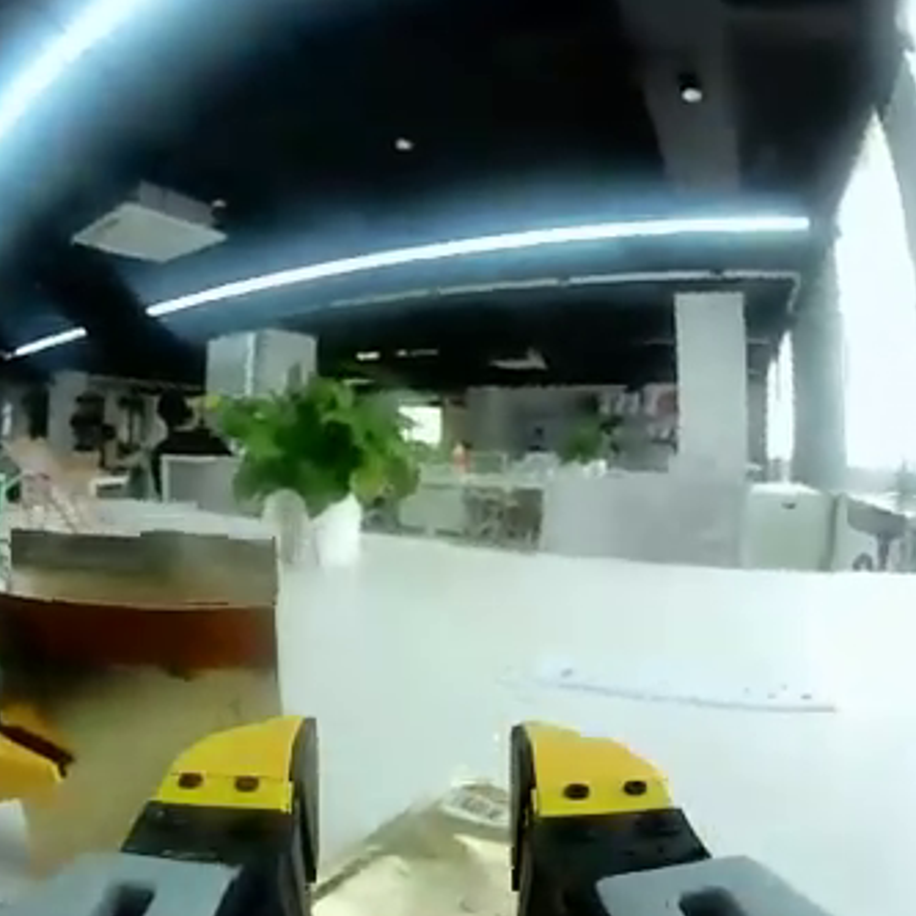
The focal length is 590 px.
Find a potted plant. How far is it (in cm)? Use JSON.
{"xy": [314, 458], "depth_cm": 90.6}
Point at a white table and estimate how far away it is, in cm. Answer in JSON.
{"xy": [845, 788], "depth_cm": 25.2}
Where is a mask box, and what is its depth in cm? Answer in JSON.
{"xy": [125, 691], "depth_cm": 18.3}
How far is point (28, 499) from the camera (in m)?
1.18
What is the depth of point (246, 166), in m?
3.35
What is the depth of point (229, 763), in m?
0.09
